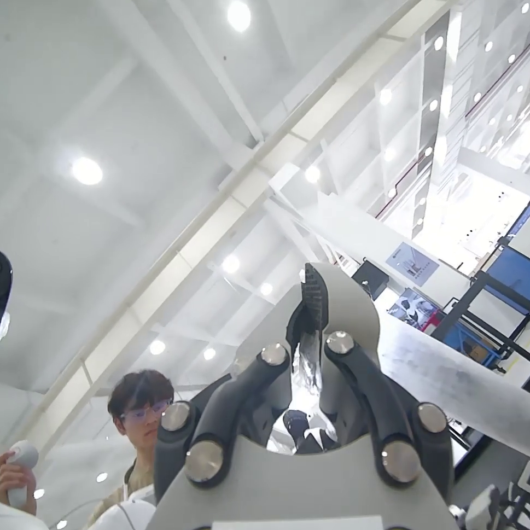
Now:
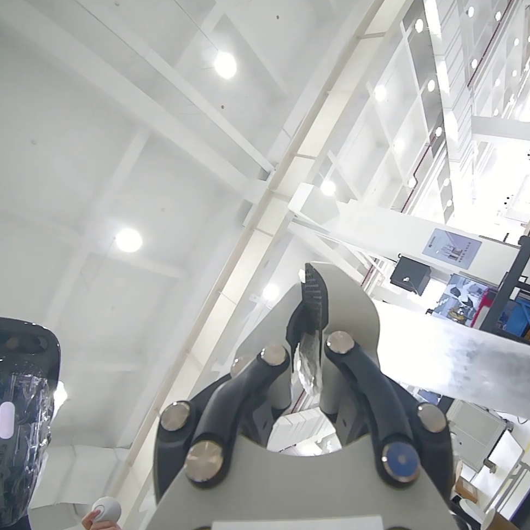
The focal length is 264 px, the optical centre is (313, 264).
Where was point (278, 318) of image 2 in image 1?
moved
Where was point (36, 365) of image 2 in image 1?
out of view
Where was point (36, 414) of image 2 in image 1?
out of view
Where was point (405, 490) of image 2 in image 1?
on the gripper
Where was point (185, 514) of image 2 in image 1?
on the gripper
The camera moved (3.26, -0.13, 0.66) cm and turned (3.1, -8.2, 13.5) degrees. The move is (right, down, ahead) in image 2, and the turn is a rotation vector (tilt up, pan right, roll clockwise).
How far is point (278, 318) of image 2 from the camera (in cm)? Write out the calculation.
In image 1: it moved, so can't triangulate
Depth ≈ 10.5 cm
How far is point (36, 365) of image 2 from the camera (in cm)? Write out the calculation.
In image 1: out of view, so can't triangulate
Depth ≈ 27.5 cm
